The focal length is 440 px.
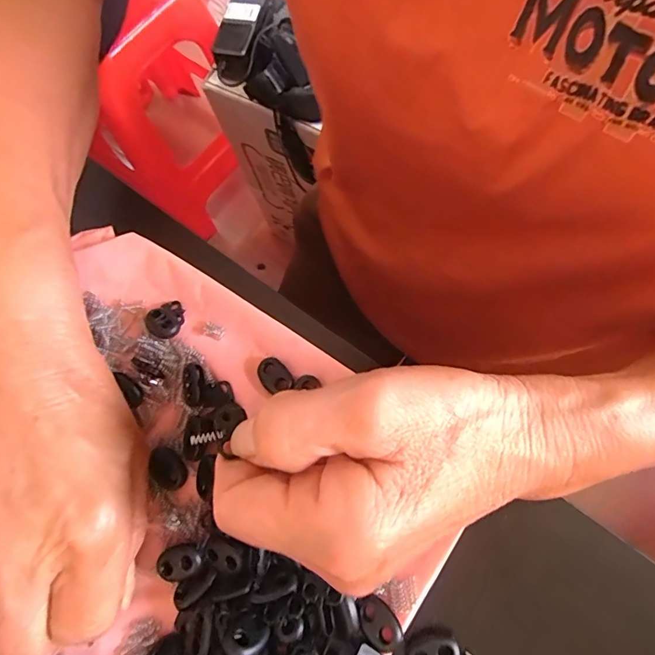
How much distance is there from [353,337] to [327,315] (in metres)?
0.037

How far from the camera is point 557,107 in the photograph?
16.8 cm

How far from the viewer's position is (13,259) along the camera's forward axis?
0.170 meters

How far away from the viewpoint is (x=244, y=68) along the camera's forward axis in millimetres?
637

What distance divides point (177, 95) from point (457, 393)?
138.7cm

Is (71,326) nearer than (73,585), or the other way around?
(73,585)

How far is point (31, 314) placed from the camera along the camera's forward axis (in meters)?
0.170

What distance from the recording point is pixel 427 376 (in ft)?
0.449

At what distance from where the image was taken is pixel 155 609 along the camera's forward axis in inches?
7.96

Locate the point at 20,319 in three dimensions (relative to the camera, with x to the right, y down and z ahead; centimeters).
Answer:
(-11.6, -0.3, 16.8)

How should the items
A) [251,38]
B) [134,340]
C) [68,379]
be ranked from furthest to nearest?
[251,38]
[134,340]
[68,379]

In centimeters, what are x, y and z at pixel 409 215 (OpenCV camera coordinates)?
(5.1, -7.0, 27.8)

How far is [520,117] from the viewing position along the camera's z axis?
17.7cm

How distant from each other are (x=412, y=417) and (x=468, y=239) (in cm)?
15.1

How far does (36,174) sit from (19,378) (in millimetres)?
86

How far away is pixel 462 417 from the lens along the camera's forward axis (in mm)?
135

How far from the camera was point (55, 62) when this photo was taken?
202 mm

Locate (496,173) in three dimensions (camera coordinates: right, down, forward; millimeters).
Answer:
(77, -70, 201)

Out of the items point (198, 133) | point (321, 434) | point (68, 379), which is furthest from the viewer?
point (198, 133)

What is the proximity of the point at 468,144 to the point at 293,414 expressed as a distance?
147 mm

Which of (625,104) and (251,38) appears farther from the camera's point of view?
(251,38)

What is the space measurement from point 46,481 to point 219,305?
0.387ft

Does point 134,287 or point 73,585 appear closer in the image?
point 73,585
